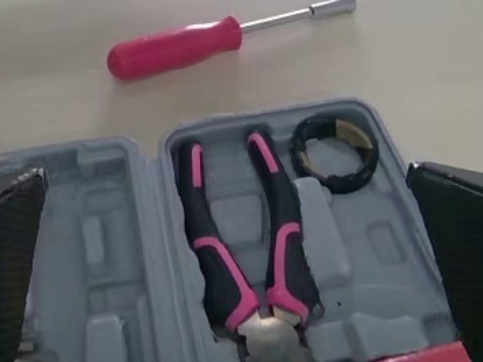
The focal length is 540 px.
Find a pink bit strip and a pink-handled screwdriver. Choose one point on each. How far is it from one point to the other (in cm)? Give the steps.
Pink bit strip: at (280, 298), depth ≈ 22.8 cm
Pink-handled screwdriver: at (144, 56), depth ≈ 32.8 cm
Difference in the image plane ≈ 13.3 cm
Depth difference = 32.8 - 22.8 = 10.0 cm
Distance = sqrt(difference in the image plane^2 + depth difference^2) = sqrt(13.3^2 + 10.0^2) = 16.6 cm
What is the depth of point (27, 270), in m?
0.091
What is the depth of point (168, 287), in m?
0.239
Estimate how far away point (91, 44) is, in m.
0.364
